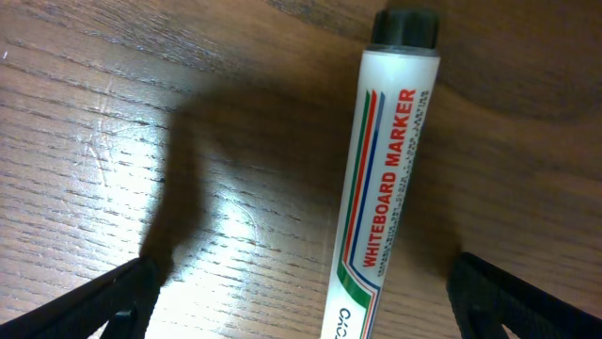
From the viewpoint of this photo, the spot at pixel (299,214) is 0.092 m away.
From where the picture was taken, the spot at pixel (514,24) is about 0.073 m away.
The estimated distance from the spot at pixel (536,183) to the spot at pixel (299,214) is 0.070 m.
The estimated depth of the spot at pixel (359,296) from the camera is 0.083 m.
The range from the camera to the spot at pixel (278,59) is 0.075 m.
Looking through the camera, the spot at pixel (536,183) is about 0.088 m away.
